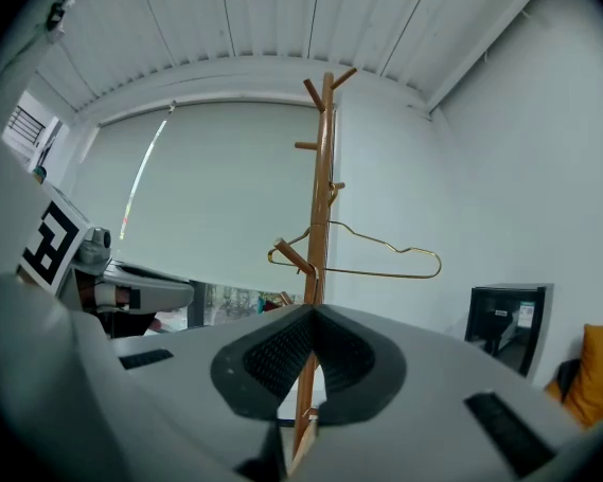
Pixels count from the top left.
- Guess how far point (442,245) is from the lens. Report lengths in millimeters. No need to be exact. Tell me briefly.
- Roughly 892 mm from the viewpoint.
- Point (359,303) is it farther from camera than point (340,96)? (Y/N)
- N
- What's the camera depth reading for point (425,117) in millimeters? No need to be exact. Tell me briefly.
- Around 1051 mm.
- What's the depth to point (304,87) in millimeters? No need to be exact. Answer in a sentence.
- It's roughly 1065 mm from the lens.
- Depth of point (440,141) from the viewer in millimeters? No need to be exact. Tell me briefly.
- Approximately 1005 mm.
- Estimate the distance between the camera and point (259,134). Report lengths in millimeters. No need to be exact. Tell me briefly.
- 1143 mm from the camera.
